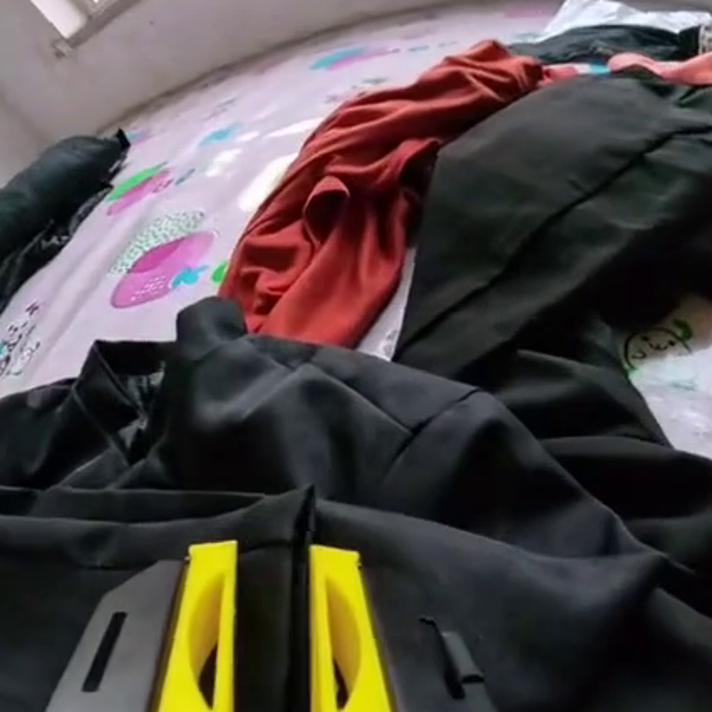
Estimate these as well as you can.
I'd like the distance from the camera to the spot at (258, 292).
approximately 14.4 in

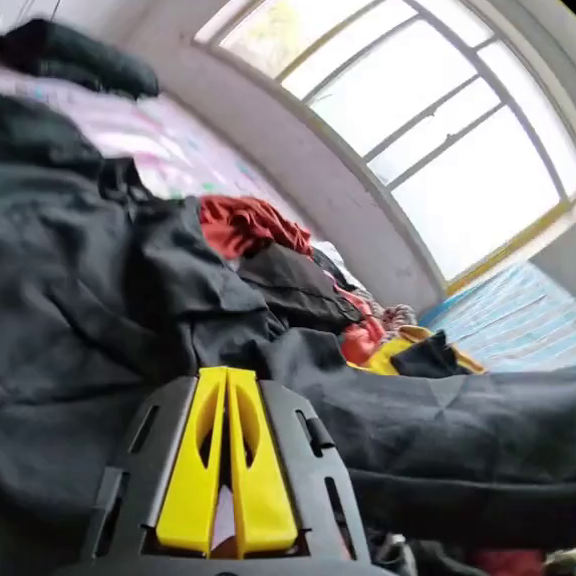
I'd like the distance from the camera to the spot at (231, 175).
approximately 43.9 in

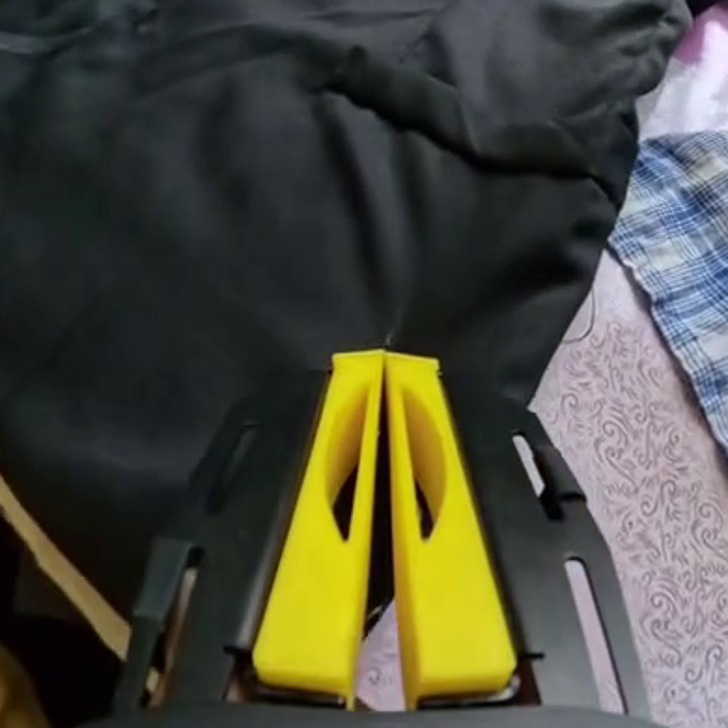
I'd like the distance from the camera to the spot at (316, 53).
approximately 10.4 in

